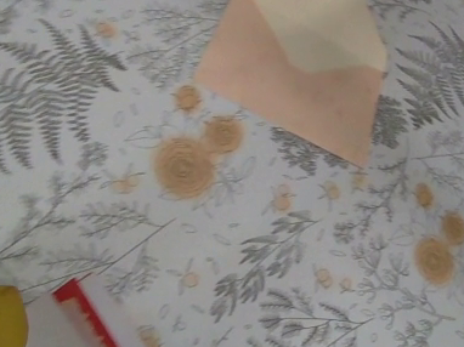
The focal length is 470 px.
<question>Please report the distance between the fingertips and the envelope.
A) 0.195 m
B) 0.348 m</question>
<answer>B</answer>
